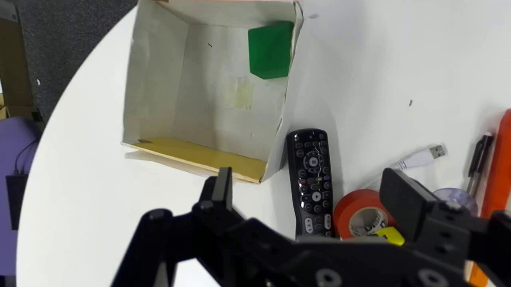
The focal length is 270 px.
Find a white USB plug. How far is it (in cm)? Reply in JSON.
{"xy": [417, 158], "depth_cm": 30.8}
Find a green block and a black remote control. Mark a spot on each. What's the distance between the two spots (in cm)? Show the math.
Green block: at (271, 49), depth ~ 30.2 cm
Black remote control: at (313, 172), depth ~ 31.3 cm
Difference across the image ~ 14.5 cm
Depth difference = 31.3 - 30.2 = 1.1 cm
Distance = sqrt(difference across the image**2 + depth difference**2) = sqrt(14.5**2 + 1.1**2) = 14.5 cm
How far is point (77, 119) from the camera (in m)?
0.476
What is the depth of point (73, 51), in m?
1.467
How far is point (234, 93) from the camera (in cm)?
37.3
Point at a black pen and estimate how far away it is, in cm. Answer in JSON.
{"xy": [479, 153], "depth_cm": 28.5}
